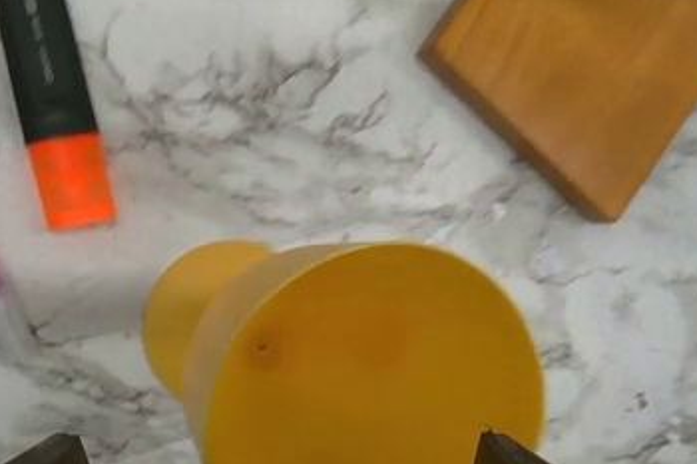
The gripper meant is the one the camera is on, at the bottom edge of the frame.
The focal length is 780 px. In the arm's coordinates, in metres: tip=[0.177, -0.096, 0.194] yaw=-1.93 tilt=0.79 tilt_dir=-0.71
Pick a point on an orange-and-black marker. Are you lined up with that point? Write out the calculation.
Orange-and-black marker: pixel (42, 56)
Spot straight below the gripper: (155, 337)
Offset right in the image ≈ -0.039 m
Offset up in the image ≈ 0.105 m
Image right, in the arm's axes = (cos(yaw), sin(yaw)) = (cos(-1.93), sin(-1.93)) = (-0.352, -0.936)
Image up, in the arm's axes = (-sin(yaw), cos(yaw)) = (0.936, -0.352)
Move = offset right * image right + offset up * image up = -0.039 * (-0.352, -0.936) + 0.105 * (0.936, -0.352) = (0.112, 0.000) m
New position = tip + move = (0.177, -0.096) + (0.112, 0.000) = (0.289, -0.096) m
Distance to move = sqrt(0.112^2 + 0.000^2) = 0.112 m
Lined up (within 0.02 m)? 0.112 >= 0.02, so no
